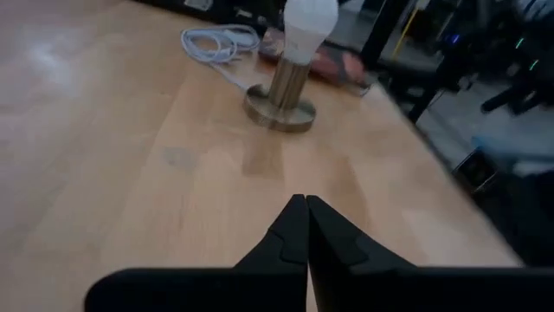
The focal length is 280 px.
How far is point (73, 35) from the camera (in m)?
0.382
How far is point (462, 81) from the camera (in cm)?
74.4
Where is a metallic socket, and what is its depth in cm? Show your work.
Pixel: (275, 108)
Opposite edges: (274, 128), (291, 62)
Size in pixels = √((291 − 274)² + (128 − 62)²) = 68 px
Physical size ≈ 8.0 cm
Depth = focal length × physical size ÷ size in pixels = 280 × 8.0 ÷ 68 = 32.9 cm
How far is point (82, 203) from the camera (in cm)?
19.7
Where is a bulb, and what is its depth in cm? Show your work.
Pixel: (310, 14)
Opposite edges: (284, 31), (329, 32)
Size in pixels = √((329 − 284)² + (32 − 31)²) = 45 px
Physical size ≈ 4.9 cm
Depth = focal length × physical size ÷ size in pixels = 280 × 4.9 ÷ 45 = 30.5 cm
